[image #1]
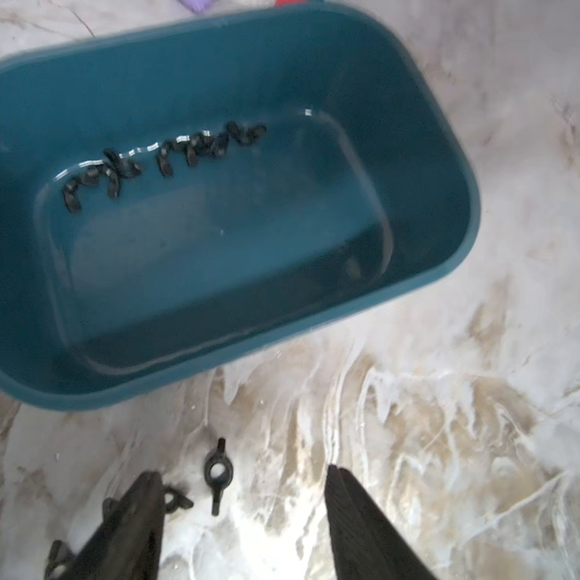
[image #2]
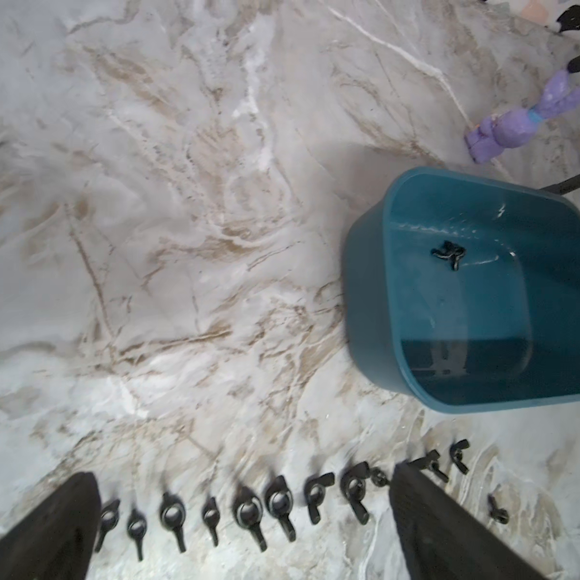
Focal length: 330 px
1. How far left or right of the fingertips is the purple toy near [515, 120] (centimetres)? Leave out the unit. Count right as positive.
25.6
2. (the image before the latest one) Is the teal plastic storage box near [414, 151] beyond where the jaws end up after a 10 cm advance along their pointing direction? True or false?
true
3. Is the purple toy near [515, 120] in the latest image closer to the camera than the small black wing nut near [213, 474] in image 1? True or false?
false
